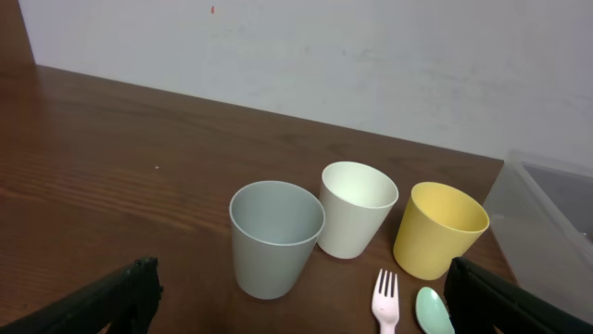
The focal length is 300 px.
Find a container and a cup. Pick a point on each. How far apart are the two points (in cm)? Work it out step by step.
Container: pixel (538, 204), depth ~ 31.7 cm
Cup: pixel (427, 237), depth ~ 28.4 cm
Offset in the image plane ~ 13.6 cm
Depth offset = 31.7 - 28.4 = 3.3 cm
Total distance = sqrt(offset in the image plane**2 + depth offset**2) = sqrt(13.6**2 + 3.3**2) = 14.0 cm
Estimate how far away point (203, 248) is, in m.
0.30
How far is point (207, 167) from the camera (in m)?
0.42
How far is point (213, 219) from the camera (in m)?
0.34
